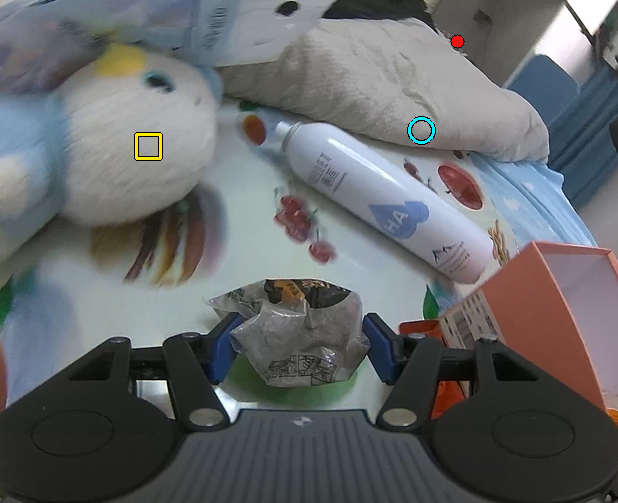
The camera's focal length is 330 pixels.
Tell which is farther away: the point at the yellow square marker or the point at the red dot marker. The point at the red dot marker.
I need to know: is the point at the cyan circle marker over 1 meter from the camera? Nope.
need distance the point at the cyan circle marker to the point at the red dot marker 1.887 meters.
